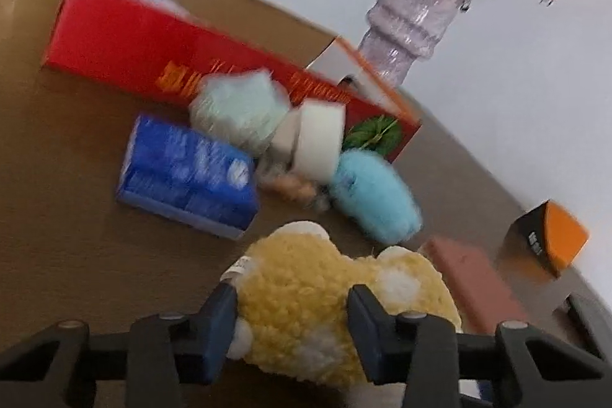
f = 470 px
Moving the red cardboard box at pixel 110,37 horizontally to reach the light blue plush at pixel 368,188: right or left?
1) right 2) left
1

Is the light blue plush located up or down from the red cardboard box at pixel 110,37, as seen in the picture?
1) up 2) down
2

